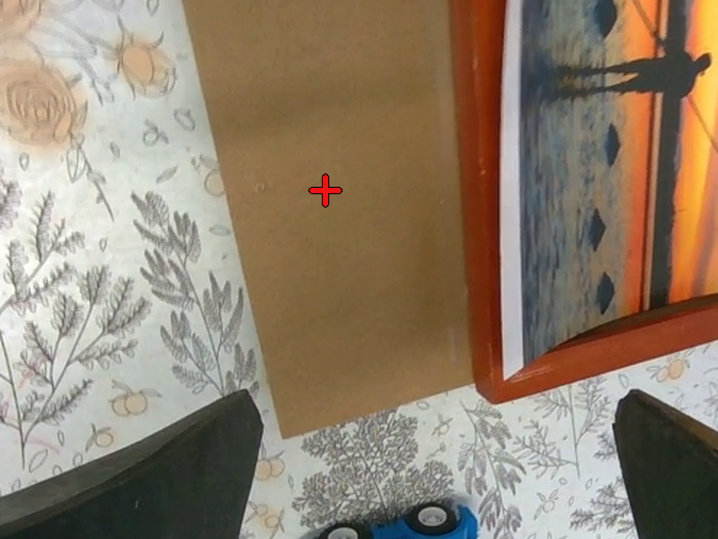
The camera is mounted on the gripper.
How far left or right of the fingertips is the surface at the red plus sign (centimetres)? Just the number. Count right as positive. -4.7
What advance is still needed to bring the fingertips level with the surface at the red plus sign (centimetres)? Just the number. 12.9
